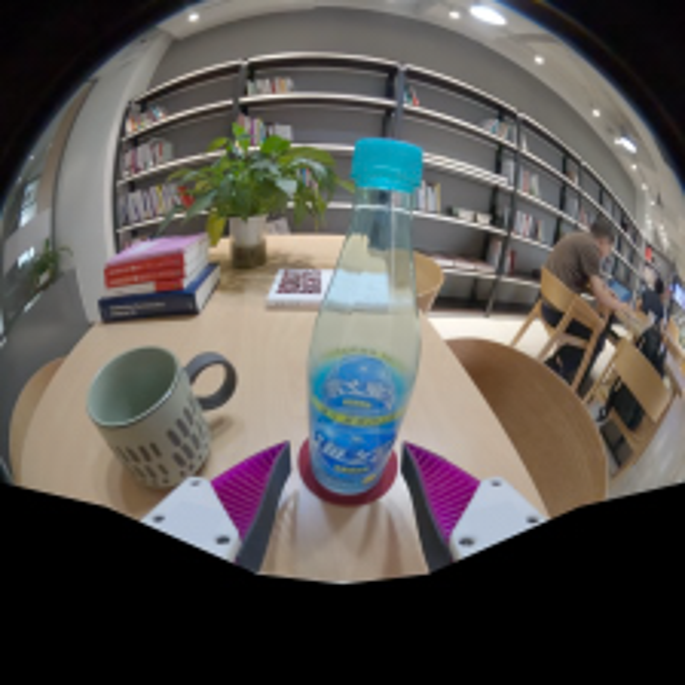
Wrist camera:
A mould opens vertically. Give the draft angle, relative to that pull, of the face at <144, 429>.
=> 7 deg
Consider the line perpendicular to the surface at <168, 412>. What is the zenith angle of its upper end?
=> 83 deg
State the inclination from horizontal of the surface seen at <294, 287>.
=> 2 deg
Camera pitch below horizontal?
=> 34 deg
